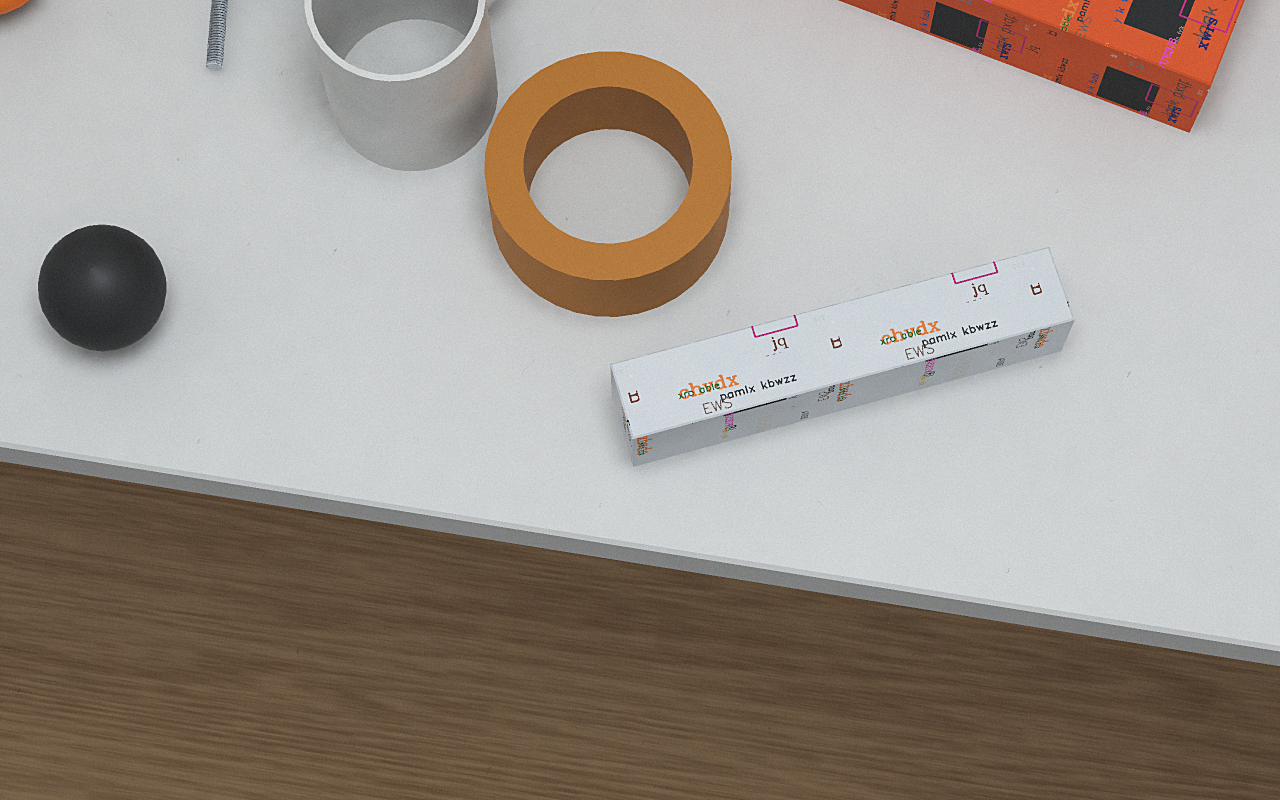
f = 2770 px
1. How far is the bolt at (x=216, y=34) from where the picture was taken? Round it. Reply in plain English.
It's about 1.3m away.
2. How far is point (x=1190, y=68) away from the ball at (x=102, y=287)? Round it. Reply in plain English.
It's about 0.5m.
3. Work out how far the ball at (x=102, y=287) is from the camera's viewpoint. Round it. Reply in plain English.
Roughly 1.2m.
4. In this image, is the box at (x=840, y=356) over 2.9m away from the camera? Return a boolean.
false
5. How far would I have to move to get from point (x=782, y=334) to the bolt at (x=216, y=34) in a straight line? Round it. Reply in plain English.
That's roughly 0.3m.
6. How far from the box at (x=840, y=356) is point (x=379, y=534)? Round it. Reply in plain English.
The distance is about 0.8m.
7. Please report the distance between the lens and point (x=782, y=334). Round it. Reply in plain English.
About 1.2m.
